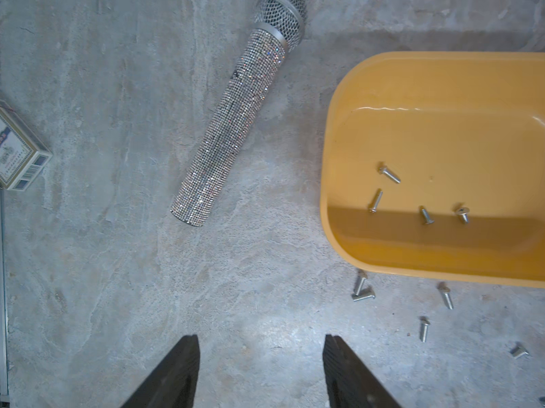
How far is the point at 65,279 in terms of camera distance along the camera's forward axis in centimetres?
26.6

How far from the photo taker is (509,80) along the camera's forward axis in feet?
0.667

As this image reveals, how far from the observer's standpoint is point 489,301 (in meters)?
0.246

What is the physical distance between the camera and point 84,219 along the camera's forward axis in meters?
0.264

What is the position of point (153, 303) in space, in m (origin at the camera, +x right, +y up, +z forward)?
(-0.142, -0.111, 0.262)

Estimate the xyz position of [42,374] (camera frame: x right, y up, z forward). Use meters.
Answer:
(-0.294, -0.204, 0.269)

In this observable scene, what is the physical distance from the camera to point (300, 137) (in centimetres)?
25.2

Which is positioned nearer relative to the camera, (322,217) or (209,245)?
(322,217)

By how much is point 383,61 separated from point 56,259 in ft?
1.301

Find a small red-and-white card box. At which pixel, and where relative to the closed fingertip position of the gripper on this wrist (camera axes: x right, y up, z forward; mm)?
[4, 145], offset (-299, 117, 154)

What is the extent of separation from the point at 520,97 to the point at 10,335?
0.621 meters

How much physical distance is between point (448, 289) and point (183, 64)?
14.29 inches

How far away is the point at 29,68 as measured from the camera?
10.38 inches

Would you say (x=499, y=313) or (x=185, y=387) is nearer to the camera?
(x=185, y=387)

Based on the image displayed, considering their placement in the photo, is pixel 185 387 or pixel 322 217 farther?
pixel 322 217

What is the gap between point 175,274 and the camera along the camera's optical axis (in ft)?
0.854

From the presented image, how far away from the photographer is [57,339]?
26.7 cm

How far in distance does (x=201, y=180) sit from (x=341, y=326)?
21.2cm

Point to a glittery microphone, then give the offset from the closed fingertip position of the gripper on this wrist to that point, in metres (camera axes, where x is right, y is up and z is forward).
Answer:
[231,130], offset (-0.036, 0.119, 0.125)
